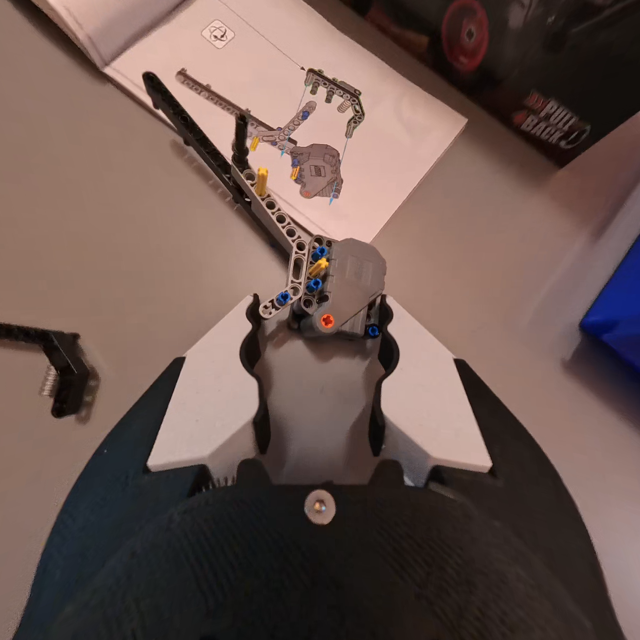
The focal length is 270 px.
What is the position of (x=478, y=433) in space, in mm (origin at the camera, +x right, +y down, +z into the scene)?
(39, 28, 67)

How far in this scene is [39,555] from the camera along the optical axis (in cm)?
12.8

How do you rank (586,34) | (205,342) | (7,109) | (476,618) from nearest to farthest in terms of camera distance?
1. (476,618)
2. (205,342)
3. (586,34)
4. (7,109)

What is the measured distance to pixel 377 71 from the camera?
18.0 cm

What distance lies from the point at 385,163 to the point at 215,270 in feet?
0.411

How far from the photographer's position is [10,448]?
0.438 feet

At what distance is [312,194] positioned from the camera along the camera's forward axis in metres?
0.164

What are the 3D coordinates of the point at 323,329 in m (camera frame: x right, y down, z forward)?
(0.001, 0.004, 0.123)

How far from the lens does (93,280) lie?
0.489 feet

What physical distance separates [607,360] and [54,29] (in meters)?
0.401

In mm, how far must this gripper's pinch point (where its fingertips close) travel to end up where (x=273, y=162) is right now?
88

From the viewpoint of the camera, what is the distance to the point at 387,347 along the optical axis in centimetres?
10.2

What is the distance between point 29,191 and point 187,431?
0.189m

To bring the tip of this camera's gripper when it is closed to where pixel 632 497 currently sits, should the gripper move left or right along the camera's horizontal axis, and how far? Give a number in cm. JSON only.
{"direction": "right", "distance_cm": 17.6}

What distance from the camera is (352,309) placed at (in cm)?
13.0

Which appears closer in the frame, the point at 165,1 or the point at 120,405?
the point at 120,405

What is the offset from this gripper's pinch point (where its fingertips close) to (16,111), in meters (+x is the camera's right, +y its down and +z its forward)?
(-0.182, -0.111, 0.008)

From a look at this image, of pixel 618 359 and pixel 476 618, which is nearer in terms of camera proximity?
pixel 476 618

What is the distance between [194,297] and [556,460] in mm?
224

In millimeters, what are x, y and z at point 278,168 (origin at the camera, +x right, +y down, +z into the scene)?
(-26, -93, 165)

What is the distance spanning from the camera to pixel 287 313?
0.505 ft

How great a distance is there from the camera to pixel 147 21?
16.5cm

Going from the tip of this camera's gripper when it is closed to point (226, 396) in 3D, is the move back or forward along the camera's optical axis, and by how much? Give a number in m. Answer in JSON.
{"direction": "back", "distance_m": 0.077}

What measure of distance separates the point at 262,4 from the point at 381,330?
0.765ft

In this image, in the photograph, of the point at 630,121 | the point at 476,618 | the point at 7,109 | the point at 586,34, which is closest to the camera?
the point at 476,618

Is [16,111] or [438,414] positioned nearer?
[438,414]

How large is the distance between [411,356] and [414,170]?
0.450 feet
